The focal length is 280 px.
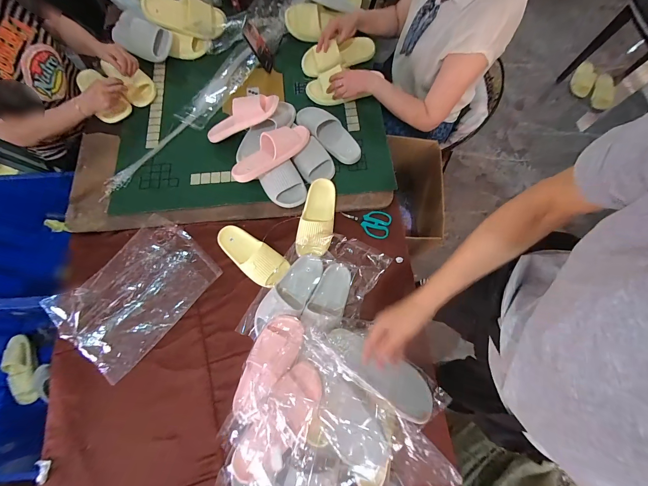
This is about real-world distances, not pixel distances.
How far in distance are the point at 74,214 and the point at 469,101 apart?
1.391 m

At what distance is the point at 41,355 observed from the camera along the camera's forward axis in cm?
127.7

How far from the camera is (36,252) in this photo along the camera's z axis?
138.2 centimetres

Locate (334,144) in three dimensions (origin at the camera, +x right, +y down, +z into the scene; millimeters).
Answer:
(35, -320, 899)

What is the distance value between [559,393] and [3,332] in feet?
6.140

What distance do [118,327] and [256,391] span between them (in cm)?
44.1

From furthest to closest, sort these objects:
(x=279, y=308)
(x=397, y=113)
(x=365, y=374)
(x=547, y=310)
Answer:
(x=397, y=113), (x=279, y=308), (x=365, y=374), (x=547, y=310)

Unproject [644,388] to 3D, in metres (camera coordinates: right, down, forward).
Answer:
(0.235, 0.107, 0.203)

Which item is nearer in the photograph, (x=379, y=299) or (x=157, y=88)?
(x=379, y=299)

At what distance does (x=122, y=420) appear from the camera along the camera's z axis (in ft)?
2.321

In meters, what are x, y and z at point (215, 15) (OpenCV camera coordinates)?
(-0.394, -0.830, 1.010)

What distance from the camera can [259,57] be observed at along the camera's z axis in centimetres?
97.7

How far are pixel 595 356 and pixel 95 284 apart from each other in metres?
1.001

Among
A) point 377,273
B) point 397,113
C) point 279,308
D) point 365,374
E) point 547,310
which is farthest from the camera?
point 397,113

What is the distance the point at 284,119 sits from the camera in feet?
2.961

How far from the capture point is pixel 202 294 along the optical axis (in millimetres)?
789

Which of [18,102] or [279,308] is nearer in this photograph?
[279,308]

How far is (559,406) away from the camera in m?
0.269

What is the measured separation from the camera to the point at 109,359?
736 mm

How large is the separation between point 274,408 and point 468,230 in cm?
132.9

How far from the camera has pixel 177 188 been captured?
2.899ft

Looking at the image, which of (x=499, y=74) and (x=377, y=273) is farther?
(x=499, y=74)

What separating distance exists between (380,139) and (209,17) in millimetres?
781
